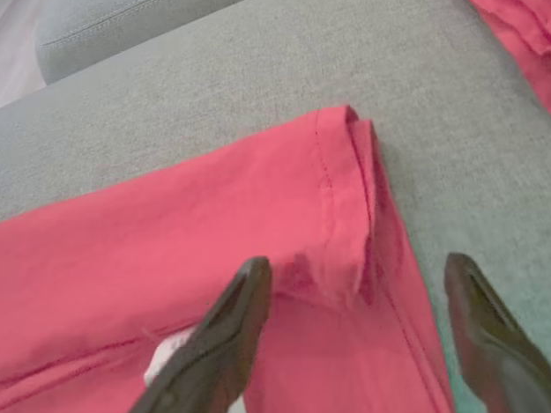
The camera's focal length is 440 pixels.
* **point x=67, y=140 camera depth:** 29.5 cm
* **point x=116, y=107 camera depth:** 29.6 cm
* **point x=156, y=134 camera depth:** 25.6 cm
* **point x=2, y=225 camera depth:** 23.2 cm
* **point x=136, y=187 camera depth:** 20.4 cm
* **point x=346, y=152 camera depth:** 15.8 cm
